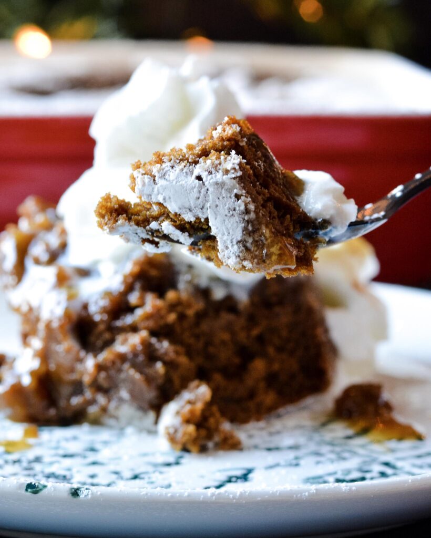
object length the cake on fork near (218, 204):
1.6 inches
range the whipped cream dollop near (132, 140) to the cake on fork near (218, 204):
2.4 inches
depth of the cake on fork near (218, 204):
8.3 inches
